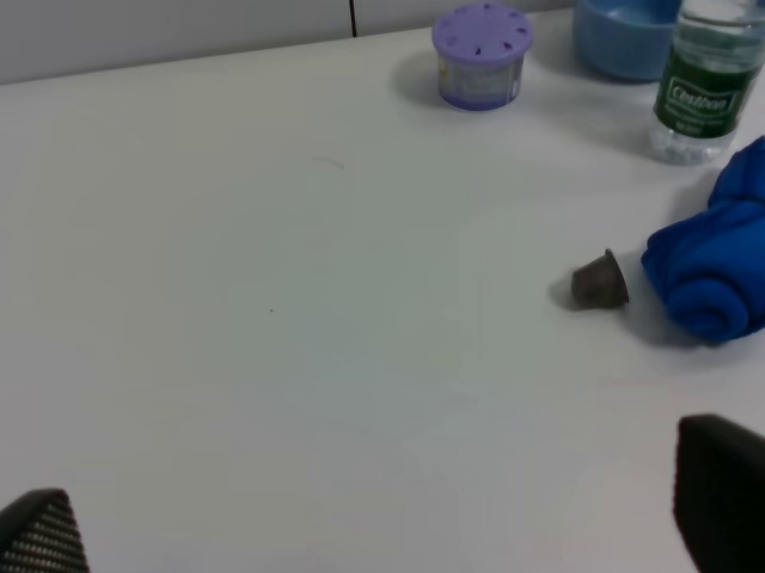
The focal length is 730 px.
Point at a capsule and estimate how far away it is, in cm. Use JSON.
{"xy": [600, 282], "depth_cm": 43.8}
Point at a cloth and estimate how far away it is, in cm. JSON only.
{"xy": [711, 269], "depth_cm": 40.4}
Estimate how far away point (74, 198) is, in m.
0.534
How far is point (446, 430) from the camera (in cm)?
39.8
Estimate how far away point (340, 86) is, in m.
0.610
